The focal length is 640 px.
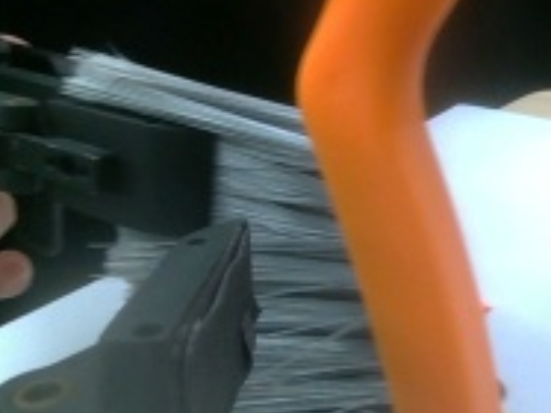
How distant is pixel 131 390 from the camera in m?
0.068

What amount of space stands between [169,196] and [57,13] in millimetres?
1055

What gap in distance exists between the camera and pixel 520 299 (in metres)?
0.316

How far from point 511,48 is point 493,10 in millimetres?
77

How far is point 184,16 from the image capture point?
115.0 cm

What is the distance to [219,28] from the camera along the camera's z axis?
3.834 ft

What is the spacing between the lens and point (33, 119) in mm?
158

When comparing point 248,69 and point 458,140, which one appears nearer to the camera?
point 458,140

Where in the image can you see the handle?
(408,272)

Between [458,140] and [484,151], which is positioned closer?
[484,151]

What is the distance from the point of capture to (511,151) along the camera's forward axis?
0.475 m

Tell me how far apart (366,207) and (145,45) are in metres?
1.117

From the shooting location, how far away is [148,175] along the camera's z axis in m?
0.143

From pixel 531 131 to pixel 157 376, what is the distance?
19.32 inches

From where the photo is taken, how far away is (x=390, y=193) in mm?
83

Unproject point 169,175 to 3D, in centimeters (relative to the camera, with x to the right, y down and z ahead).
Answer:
(-2.2, -0.6, 14.2)

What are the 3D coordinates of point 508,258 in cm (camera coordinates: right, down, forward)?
(13.3, 2.9, 35.2)
